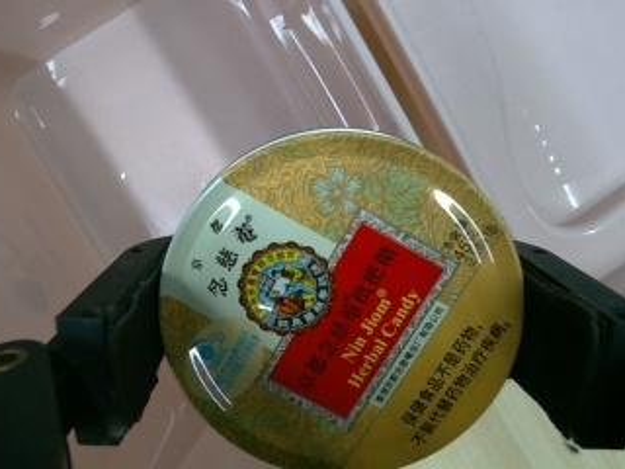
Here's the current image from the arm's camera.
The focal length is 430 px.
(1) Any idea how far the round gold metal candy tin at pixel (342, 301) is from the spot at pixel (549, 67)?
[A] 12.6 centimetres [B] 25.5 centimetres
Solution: A
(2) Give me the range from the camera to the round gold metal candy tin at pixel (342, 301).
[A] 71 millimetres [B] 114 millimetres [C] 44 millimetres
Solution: A
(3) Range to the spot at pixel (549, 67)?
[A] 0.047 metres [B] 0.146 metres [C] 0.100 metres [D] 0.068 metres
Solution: B
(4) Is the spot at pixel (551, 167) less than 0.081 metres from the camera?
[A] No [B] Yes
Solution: A
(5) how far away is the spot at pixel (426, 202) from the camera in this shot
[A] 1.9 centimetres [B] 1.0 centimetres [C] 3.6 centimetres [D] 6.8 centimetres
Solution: D
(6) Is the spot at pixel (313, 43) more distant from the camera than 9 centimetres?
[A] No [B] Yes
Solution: B
